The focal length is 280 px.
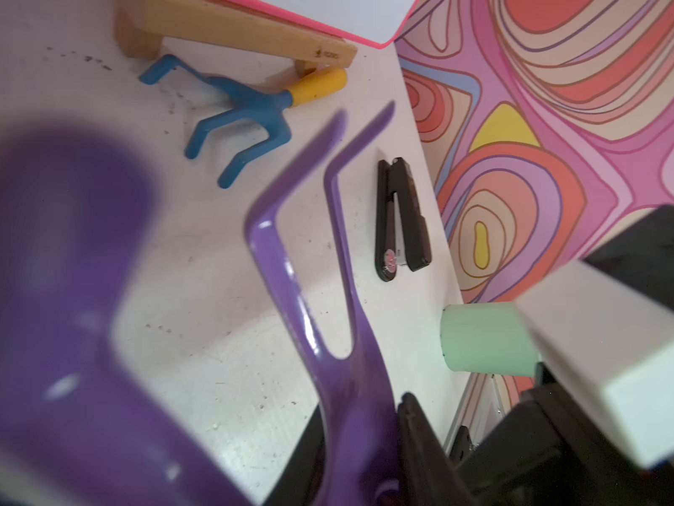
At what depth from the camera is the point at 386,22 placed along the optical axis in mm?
307

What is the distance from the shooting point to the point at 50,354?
5.79 inches

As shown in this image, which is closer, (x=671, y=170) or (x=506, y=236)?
(x=671, y=170)

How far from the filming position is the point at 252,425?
21.0 centimetres

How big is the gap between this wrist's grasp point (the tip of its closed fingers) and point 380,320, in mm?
248

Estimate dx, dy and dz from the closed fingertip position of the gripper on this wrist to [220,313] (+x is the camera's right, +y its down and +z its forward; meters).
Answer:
(-0.089, -0.010, 0.110)

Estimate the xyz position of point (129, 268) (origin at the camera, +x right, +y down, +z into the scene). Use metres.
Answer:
(-0.116, 0.008, 0.173)

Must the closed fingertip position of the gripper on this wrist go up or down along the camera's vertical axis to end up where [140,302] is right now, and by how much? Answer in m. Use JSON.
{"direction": "up", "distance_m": 0.023}

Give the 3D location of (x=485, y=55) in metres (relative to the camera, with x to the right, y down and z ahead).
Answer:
(0.261, -0.324, 0.465)

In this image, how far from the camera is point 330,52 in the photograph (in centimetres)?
25.5

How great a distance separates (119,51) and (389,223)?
0.934 feet

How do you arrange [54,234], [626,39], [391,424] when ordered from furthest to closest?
[626,39] > [54,234] > [391,424]

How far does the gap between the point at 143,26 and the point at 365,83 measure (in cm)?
30.9

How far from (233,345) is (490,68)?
22.12 inches

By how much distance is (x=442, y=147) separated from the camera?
55.4cm

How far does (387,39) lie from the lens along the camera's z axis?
33.7 cm

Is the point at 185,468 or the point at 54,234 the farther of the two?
the point at 185,468

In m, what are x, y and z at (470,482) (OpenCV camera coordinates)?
(0.057, 0.091, 0.116)

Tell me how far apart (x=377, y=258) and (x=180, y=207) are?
0.713 feet

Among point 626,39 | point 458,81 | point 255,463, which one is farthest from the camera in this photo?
point 458,81

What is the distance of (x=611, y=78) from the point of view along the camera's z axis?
372mm

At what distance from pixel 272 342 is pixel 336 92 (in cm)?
27.6

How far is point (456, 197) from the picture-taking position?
1.843 ft

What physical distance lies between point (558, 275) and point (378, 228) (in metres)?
0.282

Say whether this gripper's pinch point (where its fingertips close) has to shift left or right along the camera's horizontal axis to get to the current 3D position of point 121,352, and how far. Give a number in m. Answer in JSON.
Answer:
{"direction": "left", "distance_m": 0.125}

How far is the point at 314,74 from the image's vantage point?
0.946 ft

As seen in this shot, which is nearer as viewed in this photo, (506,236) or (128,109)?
(128,109)
